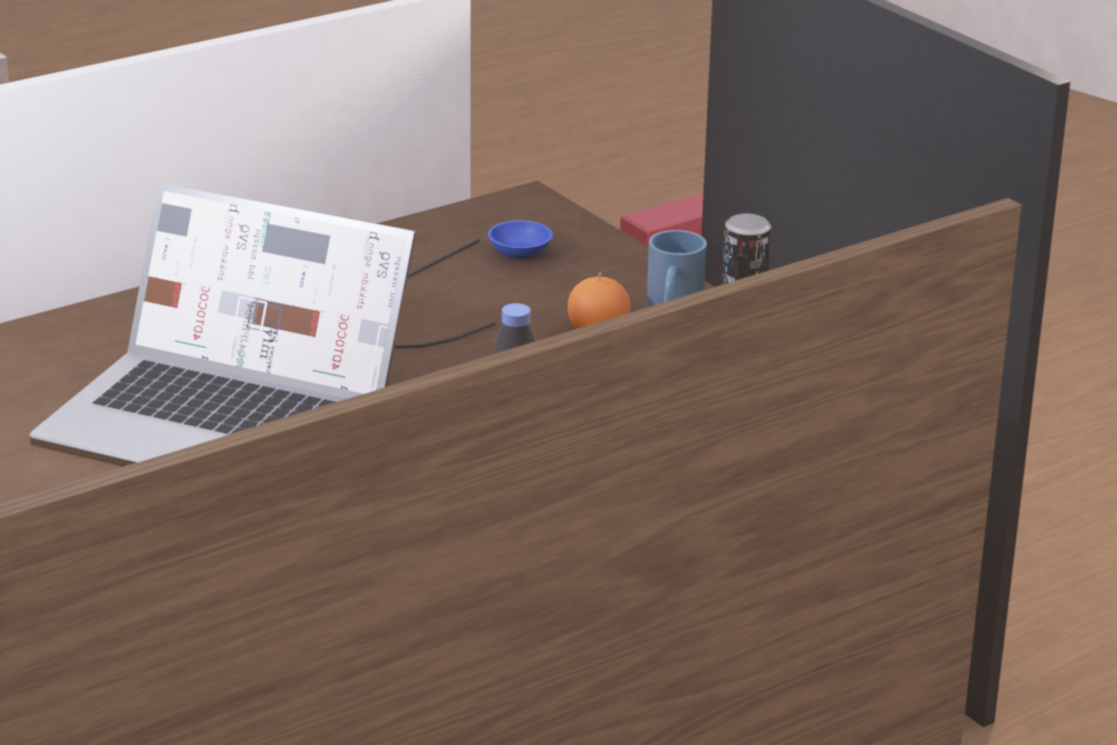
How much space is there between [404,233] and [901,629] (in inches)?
27.50

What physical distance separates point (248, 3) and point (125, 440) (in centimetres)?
317.1

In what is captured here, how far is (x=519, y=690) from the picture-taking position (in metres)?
2.513

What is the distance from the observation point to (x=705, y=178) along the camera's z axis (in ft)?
11.782

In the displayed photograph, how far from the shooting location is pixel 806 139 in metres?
3.379

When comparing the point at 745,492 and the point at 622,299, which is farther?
the point at 622,299

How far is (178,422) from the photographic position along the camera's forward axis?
2.785m

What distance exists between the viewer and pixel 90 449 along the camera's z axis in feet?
8.967

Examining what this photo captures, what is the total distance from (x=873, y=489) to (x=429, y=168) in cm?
104.6

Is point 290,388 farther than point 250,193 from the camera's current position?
No

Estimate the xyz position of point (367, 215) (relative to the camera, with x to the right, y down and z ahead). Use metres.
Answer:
(-0.259, -0.214, 3.495)

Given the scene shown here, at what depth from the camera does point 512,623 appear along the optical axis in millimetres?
2470

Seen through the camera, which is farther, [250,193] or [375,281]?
[250,193]

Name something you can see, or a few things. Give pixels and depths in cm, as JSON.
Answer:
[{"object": "bowl", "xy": [520, 238], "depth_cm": 322.6}]

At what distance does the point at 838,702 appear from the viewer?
2814mm

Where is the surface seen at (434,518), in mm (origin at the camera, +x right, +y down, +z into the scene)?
(-114, 134, 2355)

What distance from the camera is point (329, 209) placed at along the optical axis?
11.332ft

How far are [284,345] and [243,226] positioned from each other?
0.144 metres
